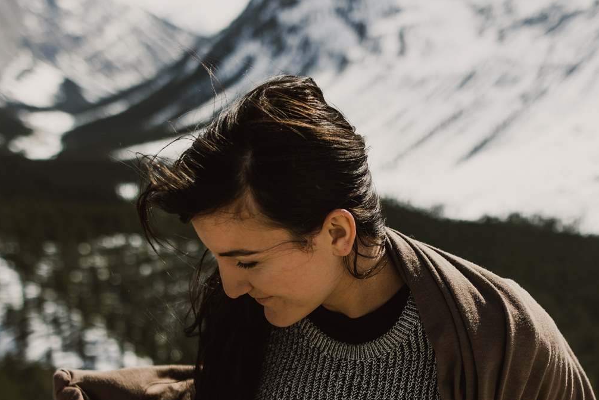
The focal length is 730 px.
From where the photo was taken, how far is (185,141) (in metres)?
2.34

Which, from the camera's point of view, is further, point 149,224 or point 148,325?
point 148,325

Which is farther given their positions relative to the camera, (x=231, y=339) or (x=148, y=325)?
(x=148, y=325)

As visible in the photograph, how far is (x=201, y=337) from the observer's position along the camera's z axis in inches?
97.0

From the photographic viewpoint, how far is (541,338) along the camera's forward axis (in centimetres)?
201

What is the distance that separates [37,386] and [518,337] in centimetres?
5105

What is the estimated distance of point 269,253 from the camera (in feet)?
6.68

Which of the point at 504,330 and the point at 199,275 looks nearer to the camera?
the point at 504,330

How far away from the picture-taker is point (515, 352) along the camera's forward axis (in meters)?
1.97

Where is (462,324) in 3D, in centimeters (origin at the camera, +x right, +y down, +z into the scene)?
(46, 35, 200)

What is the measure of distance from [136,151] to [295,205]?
1.84 feet

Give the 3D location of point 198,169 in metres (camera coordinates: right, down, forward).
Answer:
(-0.27, -0.08, 2.01)

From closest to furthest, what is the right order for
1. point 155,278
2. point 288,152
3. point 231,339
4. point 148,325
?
1. point 288,152
2. point 231,339
3. point 148,325
4. point 155,278

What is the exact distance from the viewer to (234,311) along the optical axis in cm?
240

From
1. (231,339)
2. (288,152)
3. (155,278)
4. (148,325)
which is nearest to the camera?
(288,152)

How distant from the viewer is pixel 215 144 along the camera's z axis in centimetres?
202

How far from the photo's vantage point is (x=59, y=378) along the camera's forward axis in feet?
8.01

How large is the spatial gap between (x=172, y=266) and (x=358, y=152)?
62 cm

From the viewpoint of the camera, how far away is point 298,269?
2.06 m

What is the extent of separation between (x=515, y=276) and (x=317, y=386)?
74.3m

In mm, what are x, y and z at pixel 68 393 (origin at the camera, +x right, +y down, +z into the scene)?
(-753, 633, 2373)

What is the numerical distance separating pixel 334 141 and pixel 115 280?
70.8m

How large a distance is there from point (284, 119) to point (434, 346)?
76 centimetres
